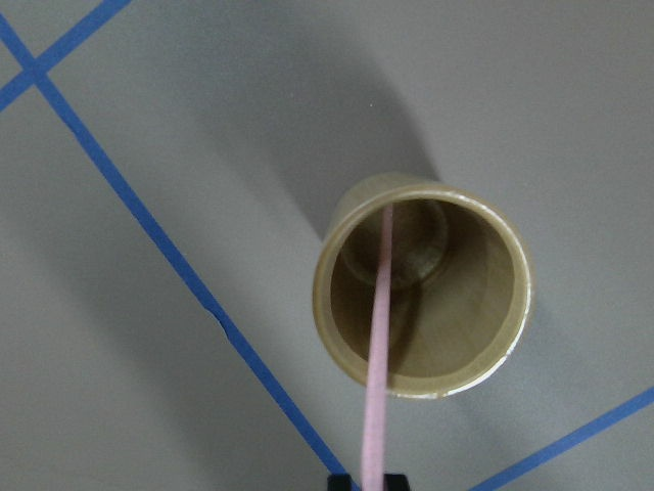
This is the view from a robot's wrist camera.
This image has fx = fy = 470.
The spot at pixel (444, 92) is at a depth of 11.0 inches.
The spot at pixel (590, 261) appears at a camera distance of 11.6 inches.
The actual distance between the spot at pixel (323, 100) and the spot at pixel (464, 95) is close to 3.3 inches.
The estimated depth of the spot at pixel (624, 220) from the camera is 11.3 inches.
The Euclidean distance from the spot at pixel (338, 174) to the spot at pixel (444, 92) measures 3.1 inches.
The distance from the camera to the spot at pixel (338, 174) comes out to 11.5 inches.
